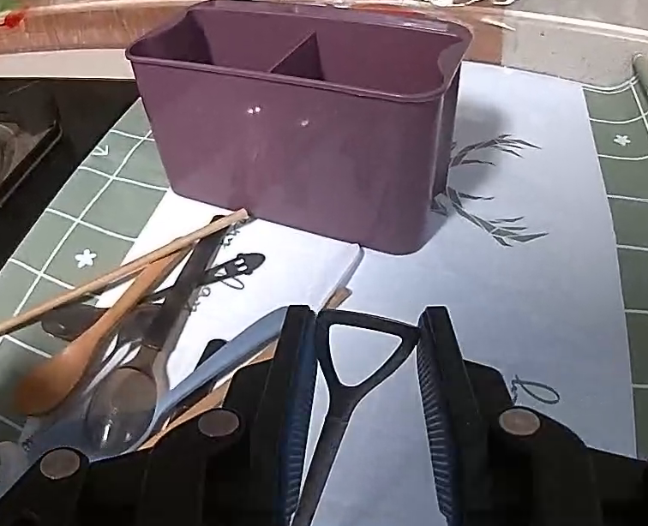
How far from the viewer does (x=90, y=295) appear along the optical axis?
30.0 cm

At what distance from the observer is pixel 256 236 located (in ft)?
1.06

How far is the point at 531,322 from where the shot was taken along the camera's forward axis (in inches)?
10.40

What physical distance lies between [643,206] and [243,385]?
31.6cm

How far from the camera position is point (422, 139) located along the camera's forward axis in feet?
0.79

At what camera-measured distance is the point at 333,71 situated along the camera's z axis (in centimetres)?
30.9

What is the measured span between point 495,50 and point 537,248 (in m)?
0.22

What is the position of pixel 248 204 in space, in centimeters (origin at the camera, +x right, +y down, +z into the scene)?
(-4.7, -3.6, 32.6)

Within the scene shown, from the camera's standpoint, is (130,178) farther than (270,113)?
Yes

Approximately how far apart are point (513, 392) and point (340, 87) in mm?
167

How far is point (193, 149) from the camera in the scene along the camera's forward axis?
310 mm

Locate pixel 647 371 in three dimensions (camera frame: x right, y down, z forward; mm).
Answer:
(165, 62, 233)

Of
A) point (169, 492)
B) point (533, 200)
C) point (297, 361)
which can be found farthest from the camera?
point (533, 200)

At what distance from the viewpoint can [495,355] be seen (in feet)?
0.83

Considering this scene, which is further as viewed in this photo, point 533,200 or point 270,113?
point 533,200

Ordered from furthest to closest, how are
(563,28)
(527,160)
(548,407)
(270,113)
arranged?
(563,28) > (527,160) > (270,113) > (548,407)

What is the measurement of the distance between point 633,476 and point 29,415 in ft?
0.89

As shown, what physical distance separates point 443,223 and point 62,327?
0.780 ft

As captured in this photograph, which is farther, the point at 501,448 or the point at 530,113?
the point at 530,113

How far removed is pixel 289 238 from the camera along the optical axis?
0.32 metres

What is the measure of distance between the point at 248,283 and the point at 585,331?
18.7cm

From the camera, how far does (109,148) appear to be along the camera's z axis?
0.39 meters

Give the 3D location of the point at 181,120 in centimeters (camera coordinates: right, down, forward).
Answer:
(-8.5, -8.2, 29.5)
